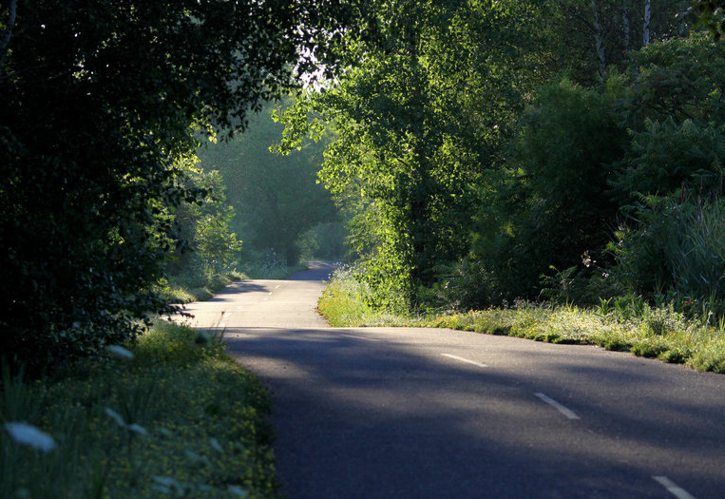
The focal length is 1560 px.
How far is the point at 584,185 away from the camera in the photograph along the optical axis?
1632 inches

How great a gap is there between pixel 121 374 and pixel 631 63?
31617 millimetres

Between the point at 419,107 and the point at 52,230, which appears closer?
the point at 52,230

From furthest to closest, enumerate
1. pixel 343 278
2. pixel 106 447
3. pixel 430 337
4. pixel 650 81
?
pixel 343 278 → pixel 650 81 → pixel 430 337 → pixel 106 447

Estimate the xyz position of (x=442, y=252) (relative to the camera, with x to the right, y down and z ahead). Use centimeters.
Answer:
(275, 10, 5378)

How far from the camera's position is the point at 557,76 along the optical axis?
5086 centimetres

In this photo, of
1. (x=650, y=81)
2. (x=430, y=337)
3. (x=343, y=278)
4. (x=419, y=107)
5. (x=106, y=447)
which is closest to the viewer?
(x=106, y=447)

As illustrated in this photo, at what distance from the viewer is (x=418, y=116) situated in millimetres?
49650

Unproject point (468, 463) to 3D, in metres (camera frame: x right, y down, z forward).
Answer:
(0.88, 1.76, 12.85)

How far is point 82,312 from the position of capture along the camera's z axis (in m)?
18.8

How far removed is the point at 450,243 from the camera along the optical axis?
5387 centimetres

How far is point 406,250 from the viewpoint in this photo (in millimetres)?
53874

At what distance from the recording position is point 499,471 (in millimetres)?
12439

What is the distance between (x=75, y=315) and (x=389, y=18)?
1861 cm

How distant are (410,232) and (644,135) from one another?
17.2 meters

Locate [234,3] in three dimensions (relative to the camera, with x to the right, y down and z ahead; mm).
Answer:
(-1685, -3233, 20513)

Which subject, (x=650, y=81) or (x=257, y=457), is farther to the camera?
(x=650, y=81)

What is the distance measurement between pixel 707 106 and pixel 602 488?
3052 cm

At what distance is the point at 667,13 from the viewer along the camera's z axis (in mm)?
63821

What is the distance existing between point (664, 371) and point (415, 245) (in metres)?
32.2

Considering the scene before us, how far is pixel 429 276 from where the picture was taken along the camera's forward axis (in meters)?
54.0

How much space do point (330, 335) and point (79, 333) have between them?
13108mm
